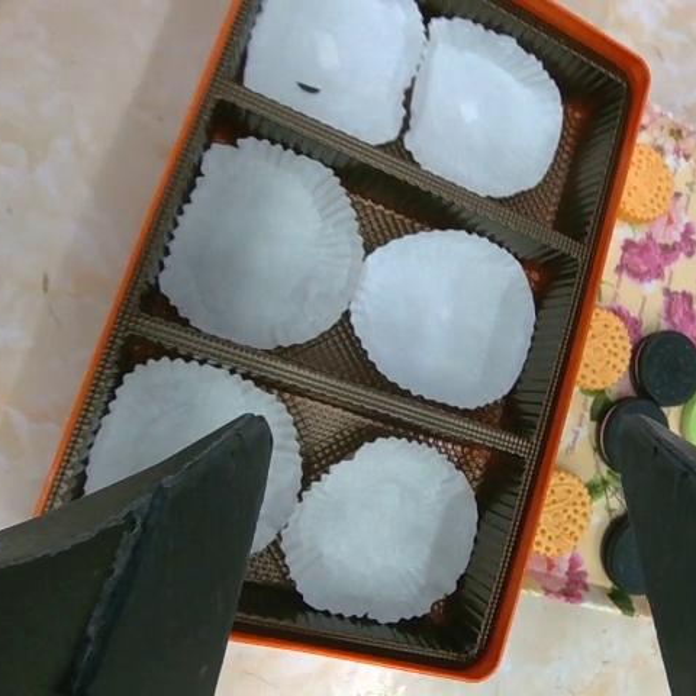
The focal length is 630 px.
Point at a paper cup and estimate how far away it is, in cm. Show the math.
Pixel: (377, 540)
Edges: (310, 604), (456, 471)
Size in the image = √((456 − 310)² + (604 − 471)²) = 197 px
Actual size ≈ 9.4 cm
Distance from the camera = focal length × actual size ÷ size in the image = 630 × 9.4 ÷ 197 = 30.1 cm
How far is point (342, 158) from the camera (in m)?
0.287
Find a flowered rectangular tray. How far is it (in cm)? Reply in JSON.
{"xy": [667, 276], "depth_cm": 39.4}
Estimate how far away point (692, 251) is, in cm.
40.3
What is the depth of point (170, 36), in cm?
29.9
